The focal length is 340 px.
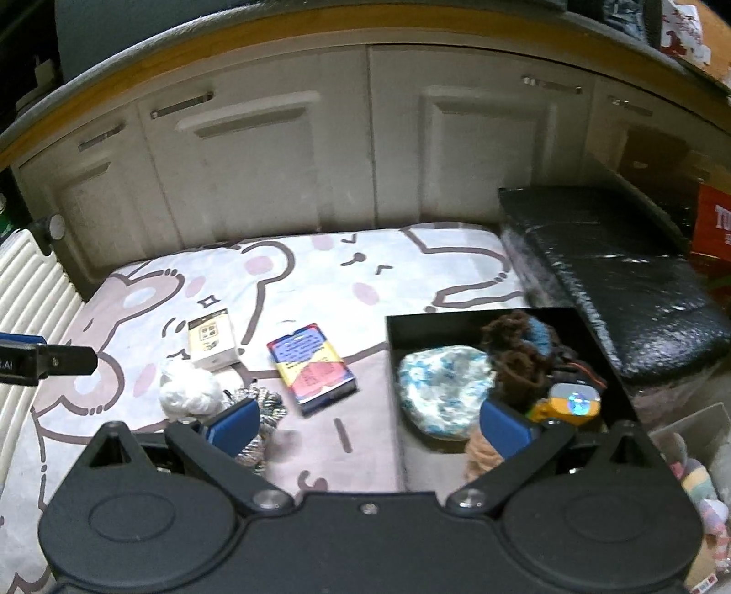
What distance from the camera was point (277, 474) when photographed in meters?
0.258

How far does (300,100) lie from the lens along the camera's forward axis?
386 mm

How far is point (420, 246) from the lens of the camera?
488 millimetres

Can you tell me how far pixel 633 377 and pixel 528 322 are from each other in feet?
0.405

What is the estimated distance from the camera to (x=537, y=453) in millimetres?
68

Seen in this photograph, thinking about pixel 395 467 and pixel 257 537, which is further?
pixel 395 467

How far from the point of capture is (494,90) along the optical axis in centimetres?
37.8

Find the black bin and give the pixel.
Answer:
(394,365)

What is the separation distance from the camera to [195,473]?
0.210 feet

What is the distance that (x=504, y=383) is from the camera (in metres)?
0.239

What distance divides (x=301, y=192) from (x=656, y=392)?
0.532 metres

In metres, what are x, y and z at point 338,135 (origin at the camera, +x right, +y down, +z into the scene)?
(-0.048, -0.255, 0.429)

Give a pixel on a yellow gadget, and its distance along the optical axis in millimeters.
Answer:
[569,404], 215 millimeters

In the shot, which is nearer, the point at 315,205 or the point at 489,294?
the point at 489,294

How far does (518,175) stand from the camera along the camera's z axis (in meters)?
0.477

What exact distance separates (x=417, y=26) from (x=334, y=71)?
126 mm

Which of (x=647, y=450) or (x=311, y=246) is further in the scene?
(x=311, y=246)

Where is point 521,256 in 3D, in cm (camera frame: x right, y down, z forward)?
(19.5, -8.1, 41.4)

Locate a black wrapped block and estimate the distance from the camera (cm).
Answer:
(612, 270), 31.9 cm

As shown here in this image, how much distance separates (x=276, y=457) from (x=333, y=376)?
3.65 inches
